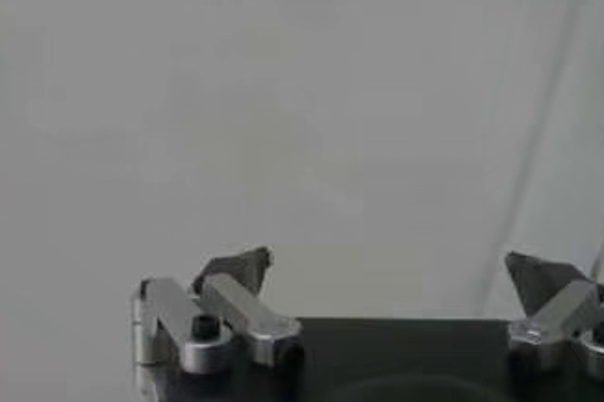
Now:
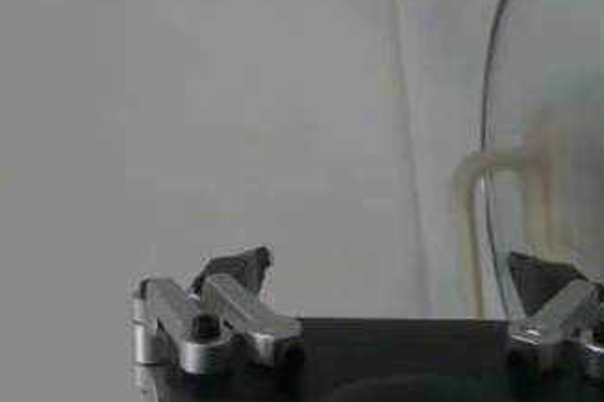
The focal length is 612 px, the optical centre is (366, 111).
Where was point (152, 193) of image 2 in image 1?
[302, 112]
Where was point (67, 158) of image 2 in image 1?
[248, 56]
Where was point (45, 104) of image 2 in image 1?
[247, 5]
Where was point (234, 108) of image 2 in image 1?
[396, 71]
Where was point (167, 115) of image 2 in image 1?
[340, 54]
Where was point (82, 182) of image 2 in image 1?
[251, 80]
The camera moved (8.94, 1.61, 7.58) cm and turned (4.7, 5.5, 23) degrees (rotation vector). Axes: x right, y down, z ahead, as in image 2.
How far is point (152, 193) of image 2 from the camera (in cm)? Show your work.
Same point in image 1: (302, 112)
Lens distortion: small
Corrected for the turn = (302, 112) rotated by (-4.7, -5.5, -23) degrees = (259, 199)
Shift in x = 259 - 152 = 107 px
Pixels from centre = 259 - 366 = -107 px
Depth = (focal length * move right - pixels from centre * move ahead) / shift = (612 * 8.94 - (-107) * 7.58) / 107 = (5471.28 - (-811.06)) / 107 = 6282.34 / 107 = 58.7 cm
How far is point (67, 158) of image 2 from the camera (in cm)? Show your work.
Same point in image 1: (248, 56)
Lens distortion: small
Corrected for the turn = (248, 56) rotated by (-4.7, -5.5, -23) degrees = (185, 168)
Shift in x = 185 - 67 = 118 px
Pixels from centre = 185 - 366 = -181 px
Depth = (focal length * move right - pixels from centre * move ahead) / shift = (612 * 8.94 - (-181) * 7.58) / 118 = (5471.28 - (-1371.98)) / 118 = 6843.26 / 118 = 58.0 cm
